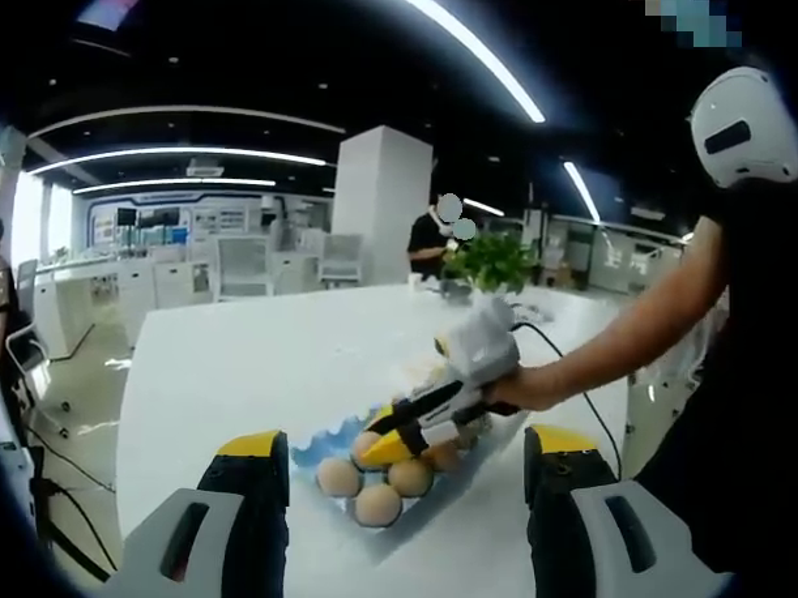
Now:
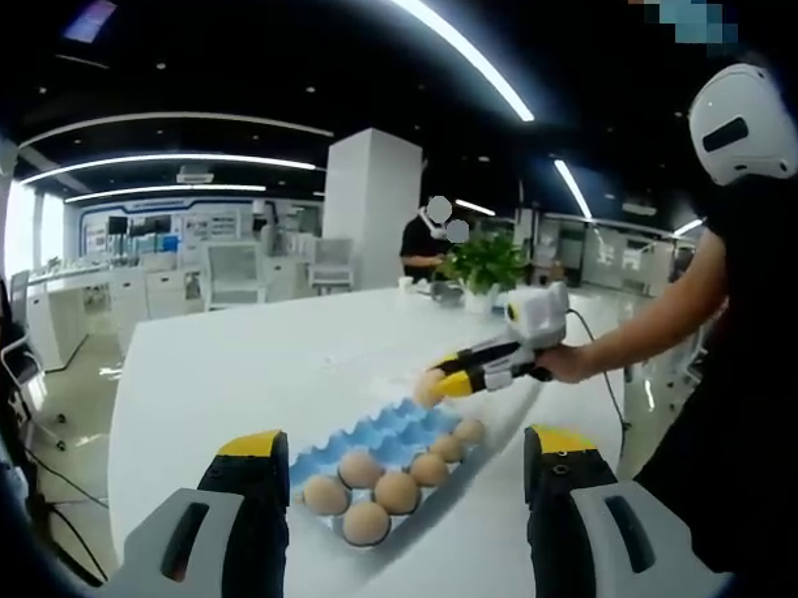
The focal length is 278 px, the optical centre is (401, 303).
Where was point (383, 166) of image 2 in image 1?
[394, 164]
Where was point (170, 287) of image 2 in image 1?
[178, 279]
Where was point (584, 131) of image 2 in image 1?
[594, 134]
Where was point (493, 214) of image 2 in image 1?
[501, 214]
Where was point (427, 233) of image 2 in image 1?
[436, 230]
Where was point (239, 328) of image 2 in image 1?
[250, 319]
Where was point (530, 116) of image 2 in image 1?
[541, 118]
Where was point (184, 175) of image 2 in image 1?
[194, 168]
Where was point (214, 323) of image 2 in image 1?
[222, 315]
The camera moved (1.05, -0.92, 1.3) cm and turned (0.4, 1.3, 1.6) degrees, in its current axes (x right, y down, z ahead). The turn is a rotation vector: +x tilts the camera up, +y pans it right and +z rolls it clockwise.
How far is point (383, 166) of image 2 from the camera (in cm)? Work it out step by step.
Match in image 1: (394, 164)
Lens distortion: too large to triangulate
Depth ~ 350.9 cm
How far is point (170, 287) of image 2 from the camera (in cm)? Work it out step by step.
Match in image 1: (178, 279)
Lens distortion: too large to triangulate
Depth ~ 177.6 cm
